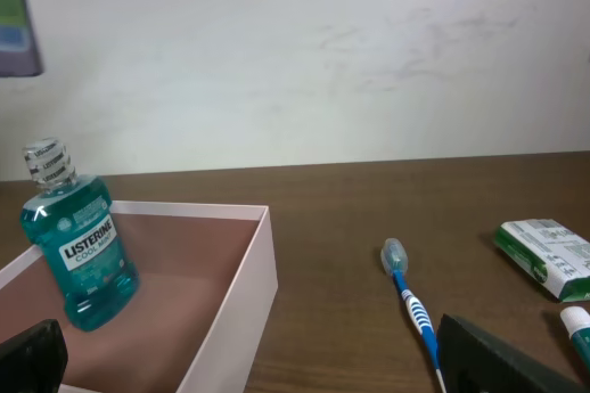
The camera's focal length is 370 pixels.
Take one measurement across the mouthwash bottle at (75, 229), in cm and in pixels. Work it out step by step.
True size ≈ 17.2 cm
Endpoints: (32, 143), (117, 312)
Size in the image = √((117 - 32)² + (312 - 143)²) = 189 px
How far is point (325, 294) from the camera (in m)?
0.351
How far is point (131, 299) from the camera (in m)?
0.382
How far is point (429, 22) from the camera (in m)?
0.489
